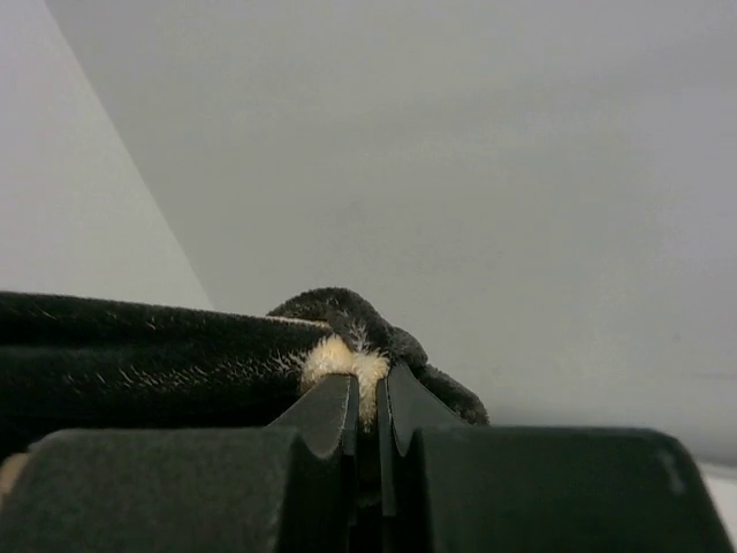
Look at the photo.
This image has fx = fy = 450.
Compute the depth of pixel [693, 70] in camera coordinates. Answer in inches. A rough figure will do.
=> It's roughly 18 in from the lens.
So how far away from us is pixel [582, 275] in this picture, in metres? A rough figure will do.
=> Around 0.62 m.
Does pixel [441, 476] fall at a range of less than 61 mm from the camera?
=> yes
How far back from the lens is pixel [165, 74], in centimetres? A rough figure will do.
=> 75 cm or so.
